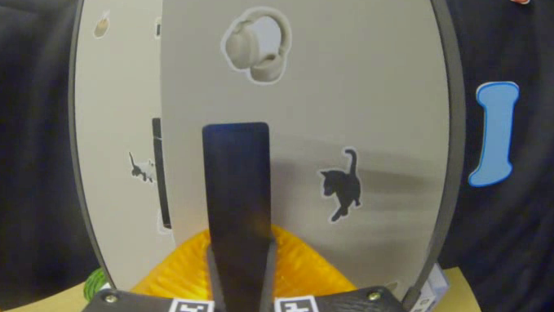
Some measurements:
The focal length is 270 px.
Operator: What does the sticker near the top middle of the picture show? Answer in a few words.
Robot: A pair of headphones
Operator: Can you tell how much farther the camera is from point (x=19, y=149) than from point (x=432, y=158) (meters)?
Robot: 0.305m.
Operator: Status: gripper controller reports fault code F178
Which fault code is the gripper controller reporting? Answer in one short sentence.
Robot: The gripper controller is reporting fault code F178.
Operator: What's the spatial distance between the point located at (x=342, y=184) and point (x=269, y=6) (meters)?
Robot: 0.139m.
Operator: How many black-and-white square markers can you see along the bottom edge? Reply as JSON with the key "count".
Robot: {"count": 2}
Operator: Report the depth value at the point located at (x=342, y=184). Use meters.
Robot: 0.172m.
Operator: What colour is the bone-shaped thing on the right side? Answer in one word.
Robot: Blue
